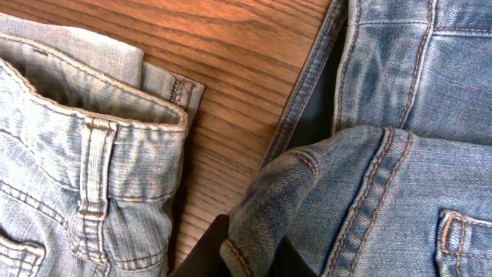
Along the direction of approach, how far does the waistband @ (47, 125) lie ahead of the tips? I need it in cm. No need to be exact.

About 3 cm.

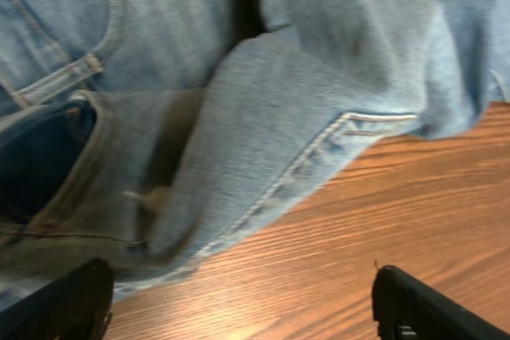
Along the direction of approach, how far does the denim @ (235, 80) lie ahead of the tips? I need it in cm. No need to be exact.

About 4 cm.

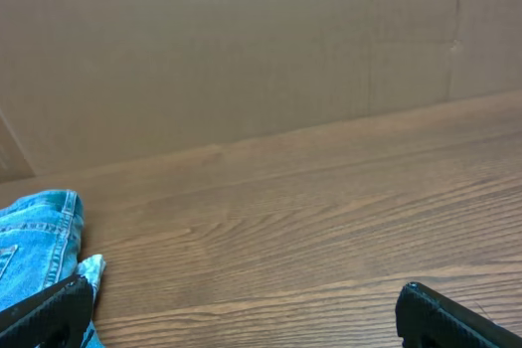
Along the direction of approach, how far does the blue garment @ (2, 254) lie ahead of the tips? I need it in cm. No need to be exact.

About 20 cm.

